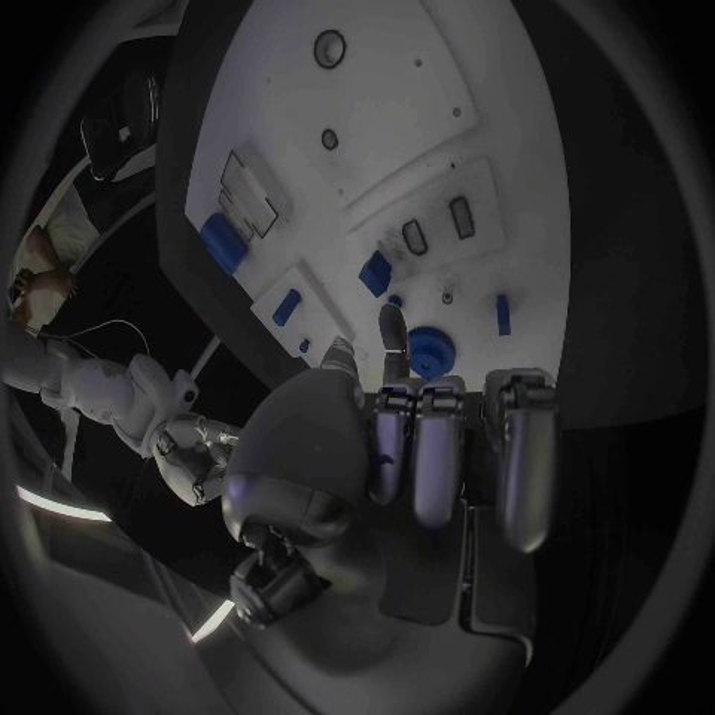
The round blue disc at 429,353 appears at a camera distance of 8 inches.
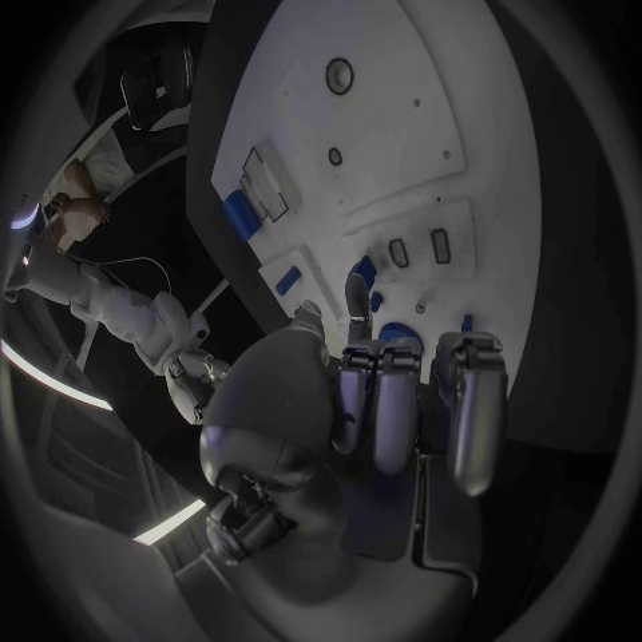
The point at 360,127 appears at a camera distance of 4 inches.
